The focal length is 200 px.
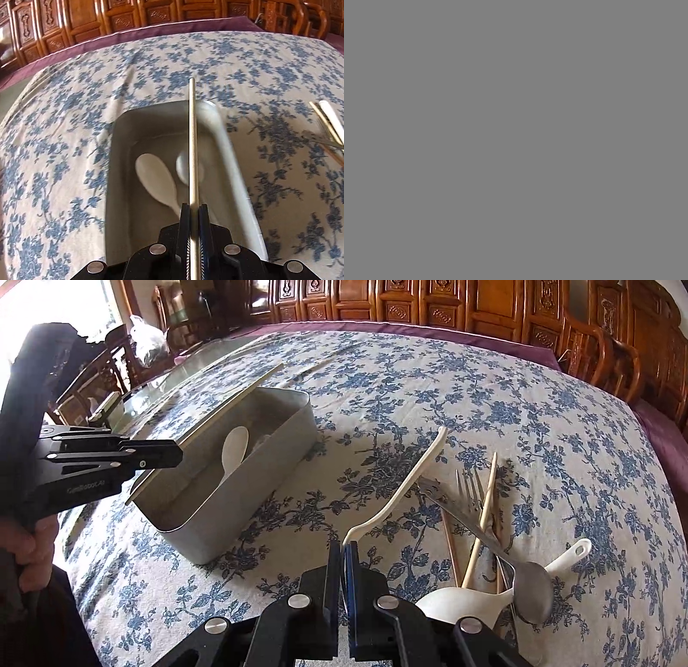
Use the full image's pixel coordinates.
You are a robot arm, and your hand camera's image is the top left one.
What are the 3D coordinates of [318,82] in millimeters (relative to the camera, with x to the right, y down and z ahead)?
(313, -136, 342)

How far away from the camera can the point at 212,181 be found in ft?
0.725

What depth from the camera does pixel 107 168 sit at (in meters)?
0.183

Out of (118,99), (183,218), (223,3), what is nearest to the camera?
(183,218)

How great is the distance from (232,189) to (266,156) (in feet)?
0.249

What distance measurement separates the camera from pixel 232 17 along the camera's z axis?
1.040m

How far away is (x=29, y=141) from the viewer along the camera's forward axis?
0.322 metres

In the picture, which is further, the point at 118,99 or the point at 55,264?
the point at 118,99

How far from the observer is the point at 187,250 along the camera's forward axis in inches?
2.96

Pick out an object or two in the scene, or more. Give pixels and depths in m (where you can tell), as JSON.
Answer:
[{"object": "grey rectangular bin", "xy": [229, 147], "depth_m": 0.186}, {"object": "single pale chopstick", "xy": [192, 140]}, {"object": "blue-flowered tablecloth", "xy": [64, 134], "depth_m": 0.314}]

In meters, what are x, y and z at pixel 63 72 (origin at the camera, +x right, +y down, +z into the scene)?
(-0.318, -0.200, 0.502)

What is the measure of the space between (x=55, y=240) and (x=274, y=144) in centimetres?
31.0

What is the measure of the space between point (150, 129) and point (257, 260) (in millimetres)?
215

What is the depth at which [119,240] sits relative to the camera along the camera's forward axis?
6.44 inches

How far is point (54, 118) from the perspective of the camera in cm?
35.6

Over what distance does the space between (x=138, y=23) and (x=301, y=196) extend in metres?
1.220

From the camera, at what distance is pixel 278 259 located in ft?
0.498
